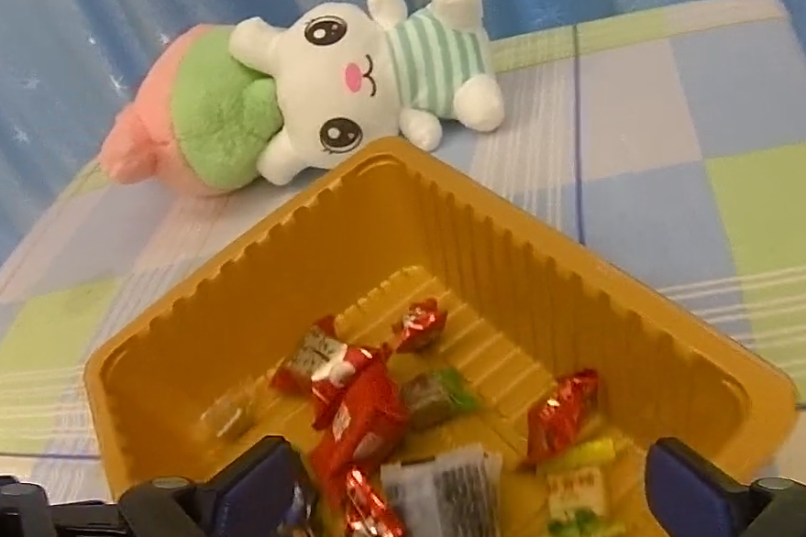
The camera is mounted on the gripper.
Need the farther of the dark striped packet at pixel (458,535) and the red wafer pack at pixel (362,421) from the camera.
The red wafer pack is further.
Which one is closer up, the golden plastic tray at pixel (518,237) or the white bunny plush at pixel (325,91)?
The golden plastic tray is closer to the camera.
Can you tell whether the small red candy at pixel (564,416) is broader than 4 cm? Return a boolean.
False
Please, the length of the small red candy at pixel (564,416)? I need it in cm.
4.1 cm end to end.
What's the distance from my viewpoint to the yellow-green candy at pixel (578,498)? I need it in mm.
I'd say 244 mm.
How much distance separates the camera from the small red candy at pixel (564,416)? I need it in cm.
Somewhere near 26.3 cm.
